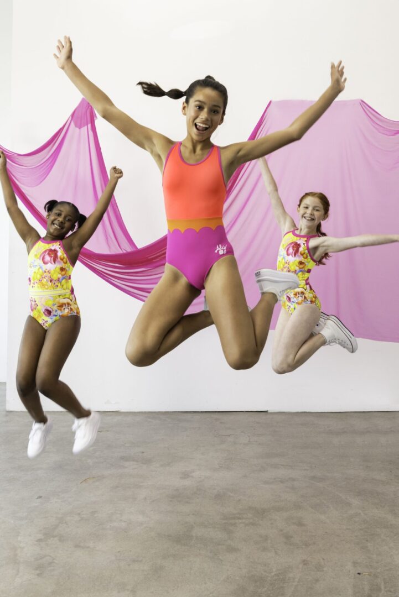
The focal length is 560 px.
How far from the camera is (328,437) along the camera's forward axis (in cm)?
423

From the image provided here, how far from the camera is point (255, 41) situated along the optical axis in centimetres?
476

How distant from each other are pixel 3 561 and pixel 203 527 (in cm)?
94

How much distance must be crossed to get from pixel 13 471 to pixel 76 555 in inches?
48.0

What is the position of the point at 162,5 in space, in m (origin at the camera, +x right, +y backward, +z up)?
(-0.32, -4.78, 2.51)

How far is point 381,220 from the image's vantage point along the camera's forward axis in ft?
15.8

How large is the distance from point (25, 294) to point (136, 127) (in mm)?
2479

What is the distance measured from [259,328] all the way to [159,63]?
298 centimetres

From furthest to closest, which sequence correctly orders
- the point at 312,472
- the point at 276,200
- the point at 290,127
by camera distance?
the point at 276,200 > the point at 312,472 > the point at 290,127

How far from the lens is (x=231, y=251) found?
2934 millimetres

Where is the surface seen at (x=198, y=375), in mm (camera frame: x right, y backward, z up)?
(-10, -4910, -674)

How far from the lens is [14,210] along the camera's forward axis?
3.40 meters

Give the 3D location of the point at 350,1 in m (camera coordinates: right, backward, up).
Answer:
(1.29, -4.75, 2.53)

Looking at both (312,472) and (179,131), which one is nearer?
(312,472)

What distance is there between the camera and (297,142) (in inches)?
187

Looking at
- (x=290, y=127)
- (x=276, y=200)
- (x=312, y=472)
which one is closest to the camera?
(x=290, y=127)

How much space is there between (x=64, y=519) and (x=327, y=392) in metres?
2.76

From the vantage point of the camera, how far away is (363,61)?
4789 mm

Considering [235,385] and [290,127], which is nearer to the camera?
[290,127]

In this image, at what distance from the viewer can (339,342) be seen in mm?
4105

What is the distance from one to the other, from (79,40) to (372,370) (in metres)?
3.82

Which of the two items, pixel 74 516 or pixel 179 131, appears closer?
pixel 74 516

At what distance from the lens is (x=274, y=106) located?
15.6ft
